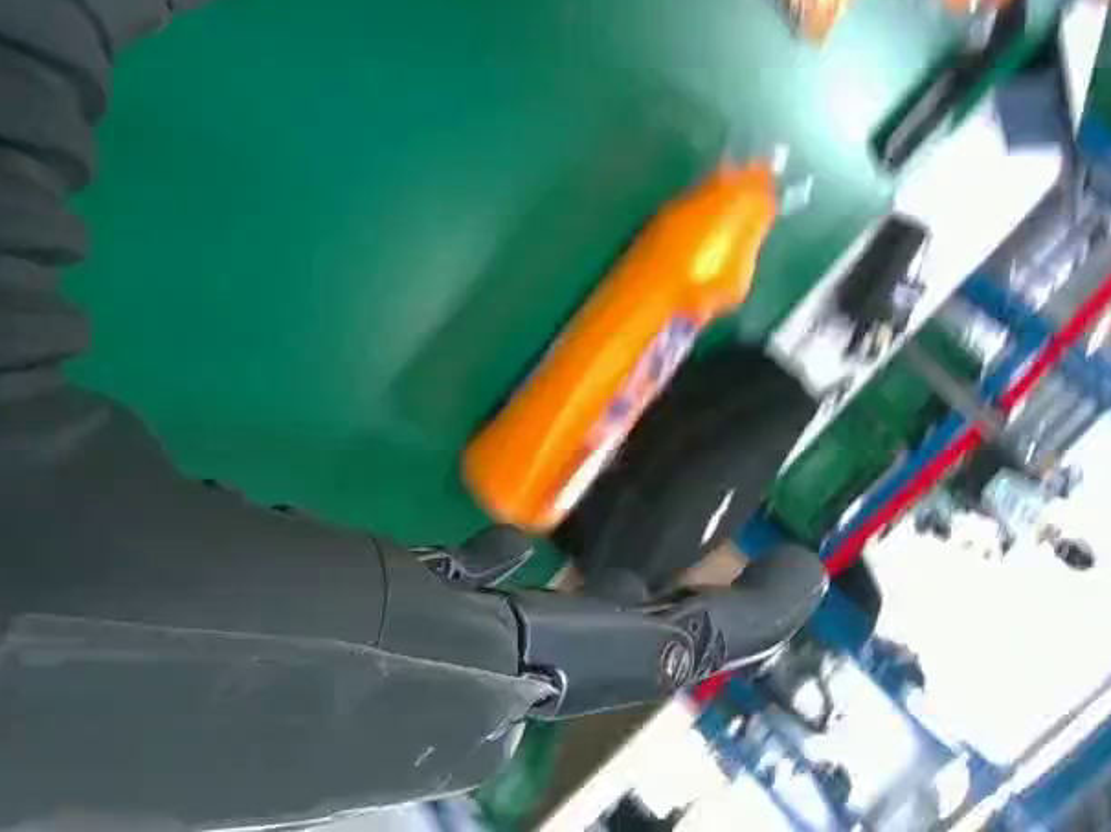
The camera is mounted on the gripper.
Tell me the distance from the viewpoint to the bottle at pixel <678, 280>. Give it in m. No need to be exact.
0.48
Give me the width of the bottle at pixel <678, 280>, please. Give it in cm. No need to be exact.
7
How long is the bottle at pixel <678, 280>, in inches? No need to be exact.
11
